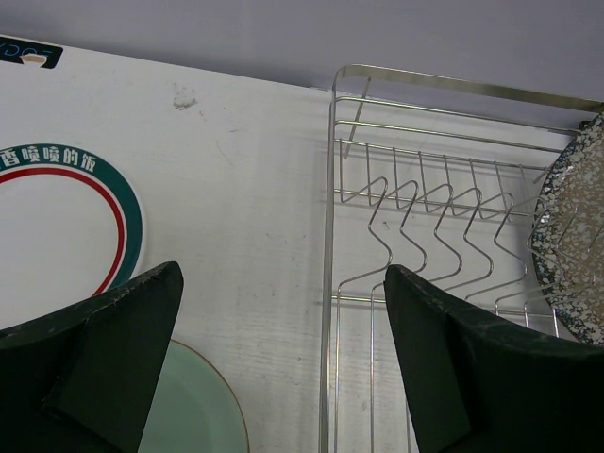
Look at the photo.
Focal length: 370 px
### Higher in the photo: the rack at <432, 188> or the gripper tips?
In the photo, the rack at <432, 188> appears higher than the gripper tips.

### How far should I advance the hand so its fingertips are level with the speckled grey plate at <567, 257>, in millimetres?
117 millimetres or so.

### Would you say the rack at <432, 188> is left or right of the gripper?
The rack at <432, 188>? right.

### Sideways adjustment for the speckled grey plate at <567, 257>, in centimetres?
Something like 25.9 centimetres right.

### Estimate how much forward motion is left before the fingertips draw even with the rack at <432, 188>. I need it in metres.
Estimated 0.221 metres.

